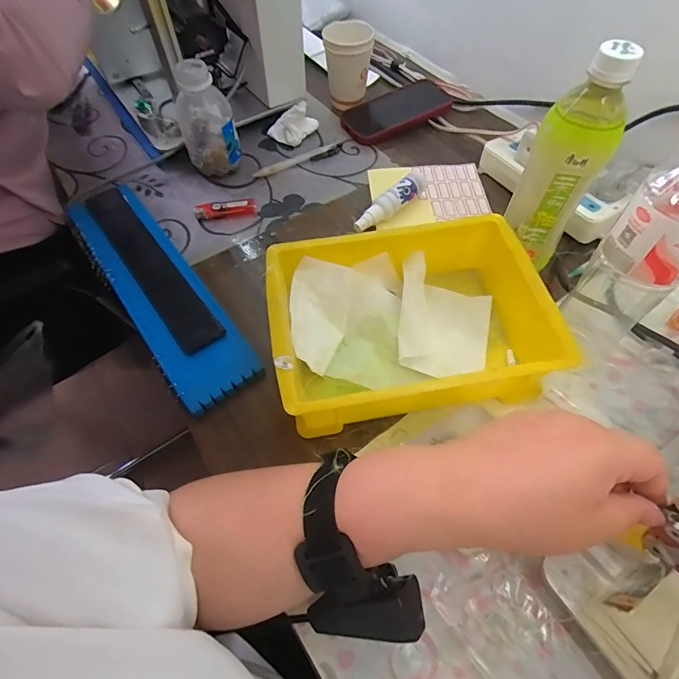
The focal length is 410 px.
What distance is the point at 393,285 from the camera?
43.7cm

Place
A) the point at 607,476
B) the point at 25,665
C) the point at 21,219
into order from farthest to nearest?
the point at 21,219 > the point at 607,476 > the point at 25,665

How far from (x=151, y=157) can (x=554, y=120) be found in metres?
0.50

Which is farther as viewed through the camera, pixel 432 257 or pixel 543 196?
pixel 432 257

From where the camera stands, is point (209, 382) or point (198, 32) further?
point (198, 32)

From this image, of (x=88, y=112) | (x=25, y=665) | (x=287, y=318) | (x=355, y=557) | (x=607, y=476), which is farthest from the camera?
(x=88, y=112)

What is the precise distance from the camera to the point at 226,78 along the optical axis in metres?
0.65

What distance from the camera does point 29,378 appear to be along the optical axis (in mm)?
633

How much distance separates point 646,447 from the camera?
0.21 meters

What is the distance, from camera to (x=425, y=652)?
29.1cm

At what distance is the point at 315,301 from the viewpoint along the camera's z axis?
405 mm

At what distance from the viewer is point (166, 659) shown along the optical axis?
0.19 m

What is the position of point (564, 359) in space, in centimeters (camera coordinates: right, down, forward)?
(18.1, 1.6, 33.0)

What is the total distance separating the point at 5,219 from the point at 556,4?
2.515ft

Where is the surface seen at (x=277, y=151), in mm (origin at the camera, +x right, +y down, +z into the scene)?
(-91, -274, 595)

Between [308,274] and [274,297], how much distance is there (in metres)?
0.06

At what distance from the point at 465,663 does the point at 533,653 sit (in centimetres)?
4.9

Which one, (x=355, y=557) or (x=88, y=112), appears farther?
(x=88, y=112)

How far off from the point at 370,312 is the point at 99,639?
310 millimetres

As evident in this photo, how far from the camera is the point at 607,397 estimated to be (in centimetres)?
38.5

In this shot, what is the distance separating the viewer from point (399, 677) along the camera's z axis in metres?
0.28

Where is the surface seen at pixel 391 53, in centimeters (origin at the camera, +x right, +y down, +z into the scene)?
(8.9, -49.4, 70.6)

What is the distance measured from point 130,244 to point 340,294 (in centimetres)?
25.9
